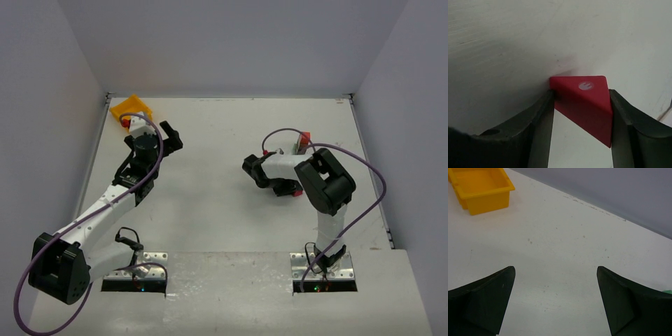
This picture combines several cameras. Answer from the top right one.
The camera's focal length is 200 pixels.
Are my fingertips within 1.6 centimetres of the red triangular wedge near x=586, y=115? No
